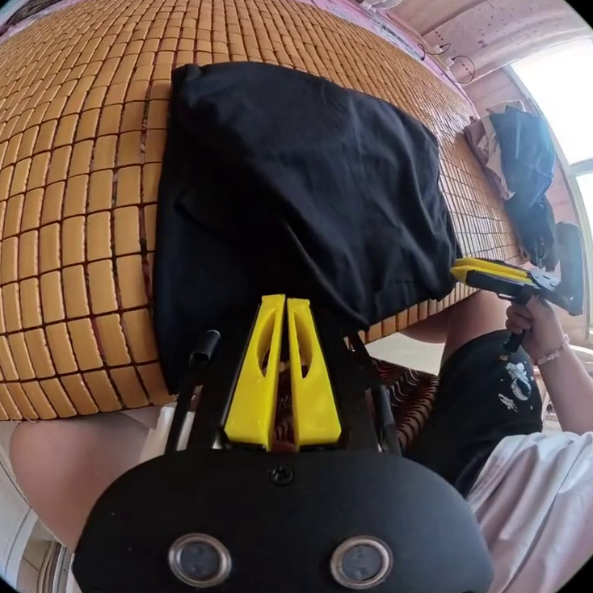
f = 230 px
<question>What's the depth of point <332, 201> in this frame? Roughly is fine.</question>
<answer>19 cm.</answer>
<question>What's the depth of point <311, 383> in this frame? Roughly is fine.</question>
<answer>8 cm.</answer>
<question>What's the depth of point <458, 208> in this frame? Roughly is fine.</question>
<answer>37 cm.</answer>
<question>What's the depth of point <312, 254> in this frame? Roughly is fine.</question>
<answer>18 cm.</answer>
